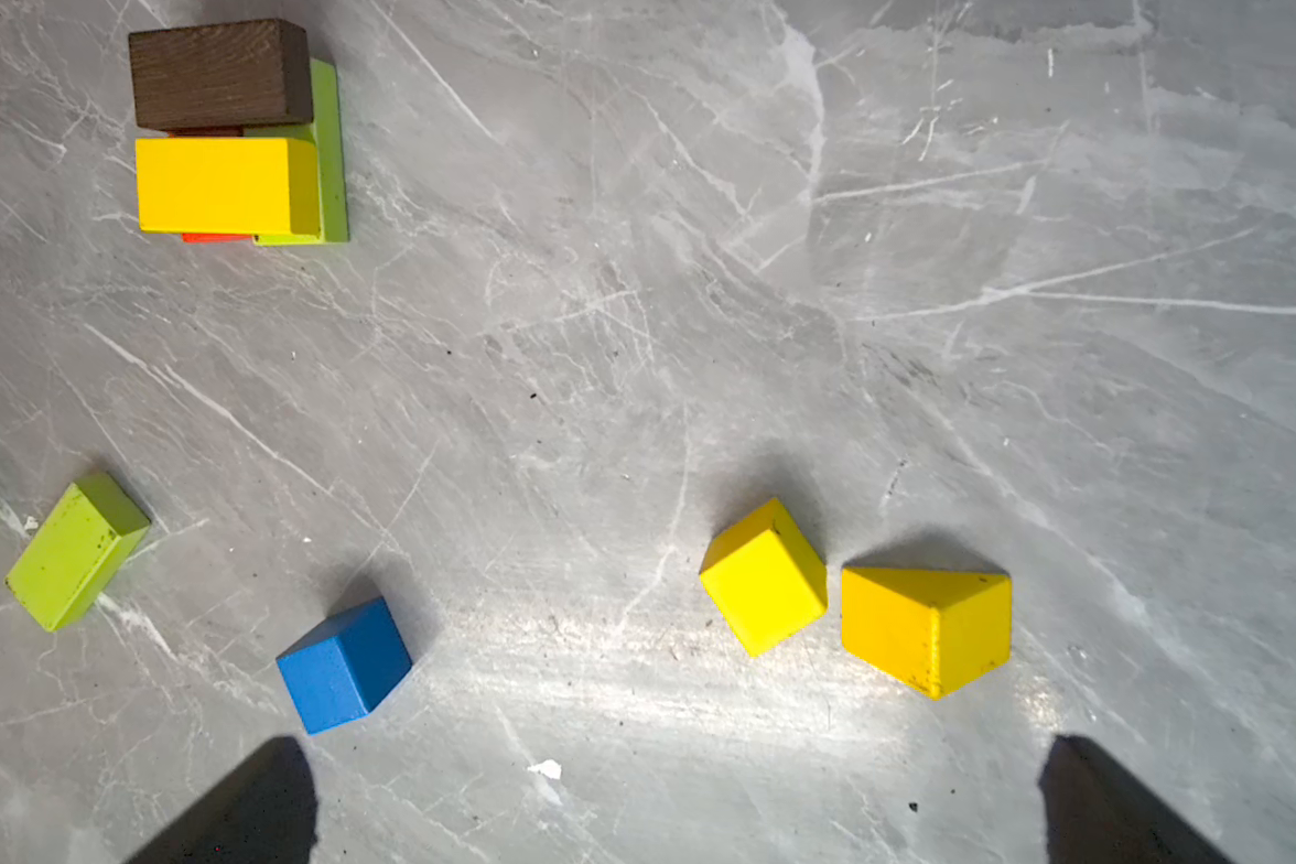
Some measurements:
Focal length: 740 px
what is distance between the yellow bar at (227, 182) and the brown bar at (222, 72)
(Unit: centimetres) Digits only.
3.4
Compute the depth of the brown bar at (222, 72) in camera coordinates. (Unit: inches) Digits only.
9.7
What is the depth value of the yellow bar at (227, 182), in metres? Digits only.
0.251
